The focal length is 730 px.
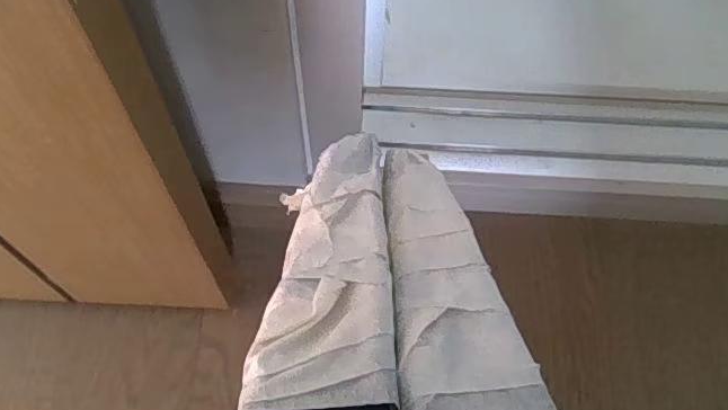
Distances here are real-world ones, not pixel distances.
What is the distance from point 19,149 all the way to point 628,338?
59.4 cm

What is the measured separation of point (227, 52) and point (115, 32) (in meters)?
0.169

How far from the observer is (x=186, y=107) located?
59.6 centimetres

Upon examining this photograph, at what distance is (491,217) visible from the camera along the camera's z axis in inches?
31.75

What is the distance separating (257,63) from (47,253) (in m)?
0.234

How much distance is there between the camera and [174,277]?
25.07 inches

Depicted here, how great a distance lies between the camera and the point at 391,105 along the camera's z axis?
779mm

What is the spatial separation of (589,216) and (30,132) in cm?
59.2

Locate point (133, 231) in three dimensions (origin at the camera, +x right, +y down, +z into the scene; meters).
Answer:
(-0.170, 0.019, 0.540)

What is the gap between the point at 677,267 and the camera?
31.26 inches

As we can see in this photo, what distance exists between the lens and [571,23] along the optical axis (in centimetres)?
82.3

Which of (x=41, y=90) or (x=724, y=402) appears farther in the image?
(x=724, y=402)

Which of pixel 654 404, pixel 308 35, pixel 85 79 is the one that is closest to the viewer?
pixel 85 79

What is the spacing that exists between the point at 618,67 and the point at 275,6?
1.484 feet

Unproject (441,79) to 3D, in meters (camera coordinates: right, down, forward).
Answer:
(0.080, -0.133, 0.791)

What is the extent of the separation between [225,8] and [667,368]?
549mm

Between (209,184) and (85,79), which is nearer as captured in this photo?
(85,79)

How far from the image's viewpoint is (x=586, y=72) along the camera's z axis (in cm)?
79.9

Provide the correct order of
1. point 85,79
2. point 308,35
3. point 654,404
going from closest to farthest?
point 85,79 < point 308,35 < point 654,404

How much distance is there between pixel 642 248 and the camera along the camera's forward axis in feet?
2.633

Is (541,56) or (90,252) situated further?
(541,56)

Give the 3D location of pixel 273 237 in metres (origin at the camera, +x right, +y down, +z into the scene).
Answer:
(-0.096, 0.033, 0.779)

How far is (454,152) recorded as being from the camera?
2.490 ft
